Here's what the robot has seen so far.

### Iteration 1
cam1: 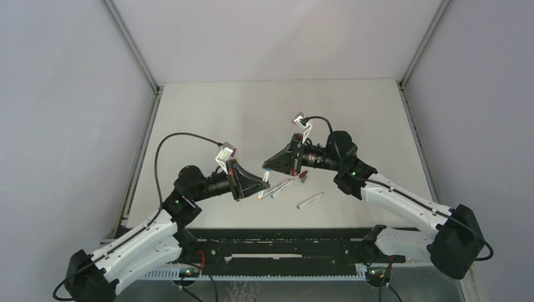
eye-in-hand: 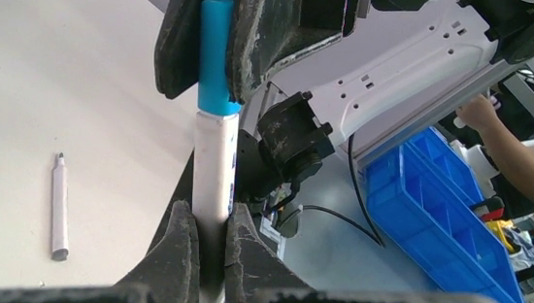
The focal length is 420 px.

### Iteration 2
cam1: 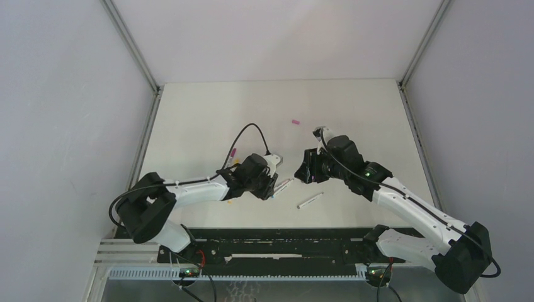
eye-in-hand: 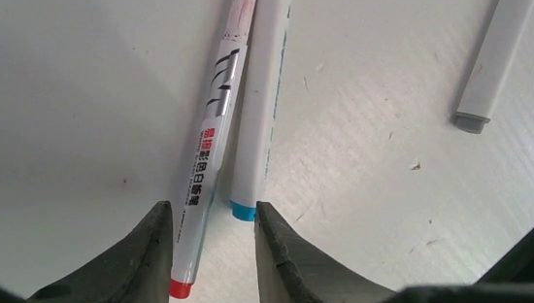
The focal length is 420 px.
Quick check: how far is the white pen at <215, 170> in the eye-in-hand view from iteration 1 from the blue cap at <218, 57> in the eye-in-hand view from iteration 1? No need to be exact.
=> ~3 centimeters
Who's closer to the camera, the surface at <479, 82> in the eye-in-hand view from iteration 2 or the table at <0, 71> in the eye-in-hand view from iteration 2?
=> It looks like the table at <0, 71> in the eye-in-hand view from iteration 2 is nearer.
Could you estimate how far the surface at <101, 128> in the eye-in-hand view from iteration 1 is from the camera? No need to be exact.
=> 46 centimeters.
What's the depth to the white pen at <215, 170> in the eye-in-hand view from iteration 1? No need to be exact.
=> The depth is 12 centimeters.
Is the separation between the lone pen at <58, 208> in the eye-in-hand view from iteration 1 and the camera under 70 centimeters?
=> Yep
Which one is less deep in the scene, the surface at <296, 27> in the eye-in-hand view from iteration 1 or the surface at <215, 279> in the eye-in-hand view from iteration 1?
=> The surface at <215, 279> in the eye-in-hand view from iteration 1, it seems.
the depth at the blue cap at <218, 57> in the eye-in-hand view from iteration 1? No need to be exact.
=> I'd estimate 11 centimeters.
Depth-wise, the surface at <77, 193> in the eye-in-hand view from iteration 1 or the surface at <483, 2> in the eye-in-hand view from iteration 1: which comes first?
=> The surface at <77, 193> in the eye-in-hand view from iteration 1 is closer to the camera.
